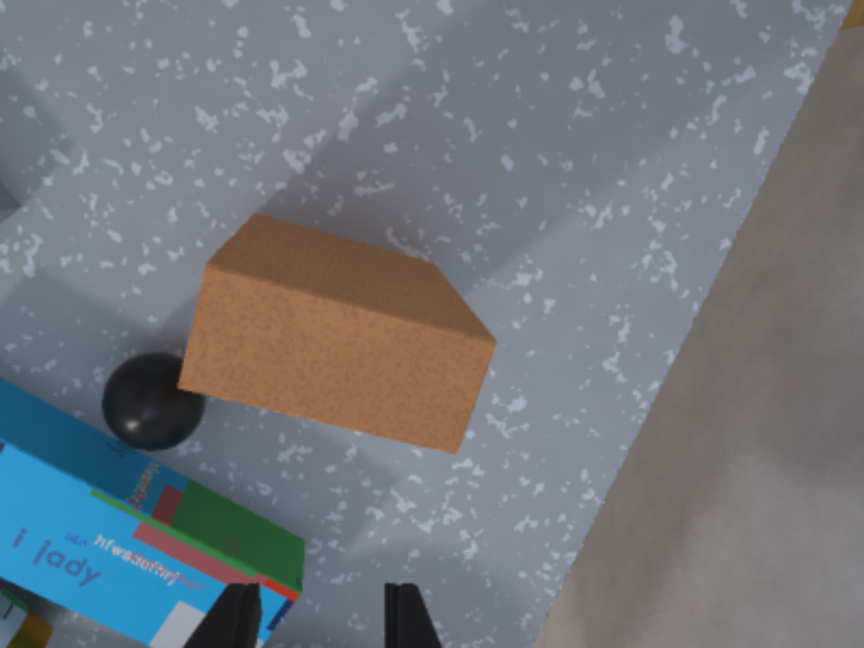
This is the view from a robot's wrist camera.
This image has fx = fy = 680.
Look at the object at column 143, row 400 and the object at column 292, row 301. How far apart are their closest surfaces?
about 0.034 metres
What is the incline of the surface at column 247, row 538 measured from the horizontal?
about 90 deg
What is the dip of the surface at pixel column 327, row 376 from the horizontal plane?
about 0 deg
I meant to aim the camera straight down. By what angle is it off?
about 18 deg
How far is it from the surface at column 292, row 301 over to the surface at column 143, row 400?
about 0.121 metres
